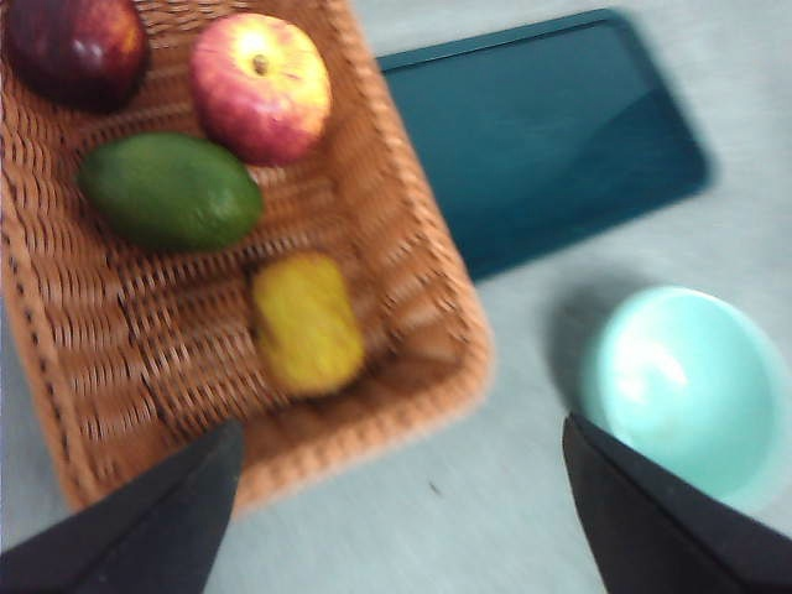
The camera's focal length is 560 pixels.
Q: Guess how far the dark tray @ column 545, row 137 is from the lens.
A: 39.4 centimetres.
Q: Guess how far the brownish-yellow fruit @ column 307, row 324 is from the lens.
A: 27.3 centimetres.
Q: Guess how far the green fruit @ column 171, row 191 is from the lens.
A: 26.3 centimetres.
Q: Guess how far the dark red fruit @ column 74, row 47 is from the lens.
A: 26.2 centimetres.
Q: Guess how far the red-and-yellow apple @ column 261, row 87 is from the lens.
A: 26.7 centimetres.
